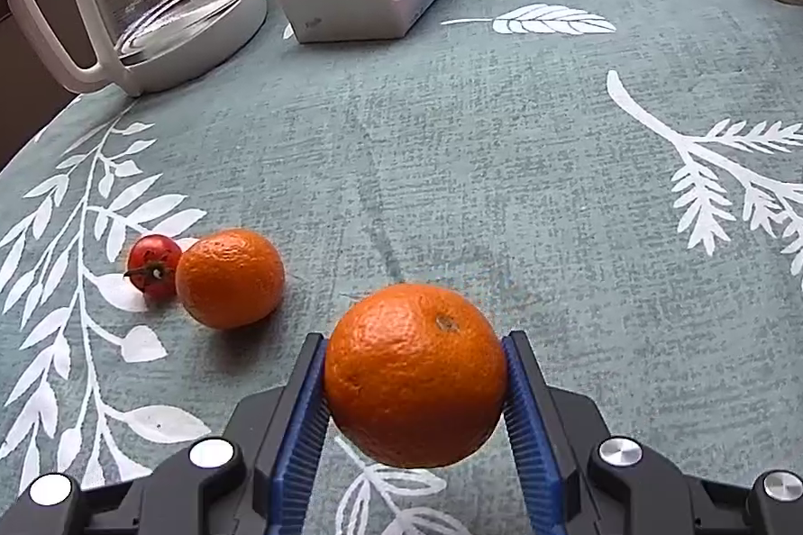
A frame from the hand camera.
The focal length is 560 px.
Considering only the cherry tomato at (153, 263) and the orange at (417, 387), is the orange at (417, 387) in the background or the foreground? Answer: the foreground
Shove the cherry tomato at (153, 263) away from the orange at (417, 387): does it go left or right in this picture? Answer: left
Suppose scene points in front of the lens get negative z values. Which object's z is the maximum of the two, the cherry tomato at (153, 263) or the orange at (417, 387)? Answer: the orange
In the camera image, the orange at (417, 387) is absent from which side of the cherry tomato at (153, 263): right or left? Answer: left
